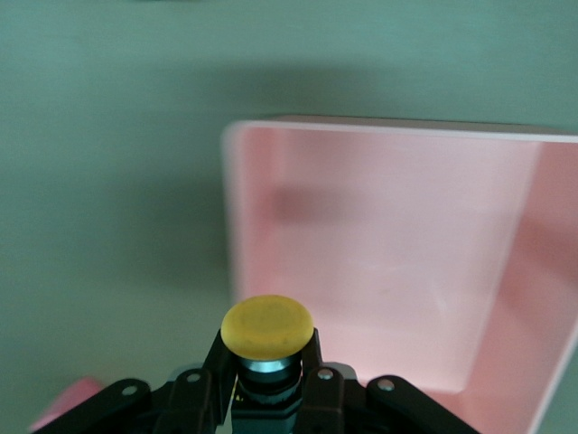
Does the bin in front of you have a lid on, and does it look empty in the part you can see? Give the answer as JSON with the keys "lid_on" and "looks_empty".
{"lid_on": false, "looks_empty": true}

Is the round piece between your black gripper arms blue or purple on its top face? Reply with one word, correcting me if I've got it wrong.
Yellow

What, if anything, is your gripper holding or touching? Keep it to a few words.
A round yellow-topped object

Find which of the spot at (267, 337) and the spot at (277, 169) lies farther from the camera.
The spot at (277, 169).

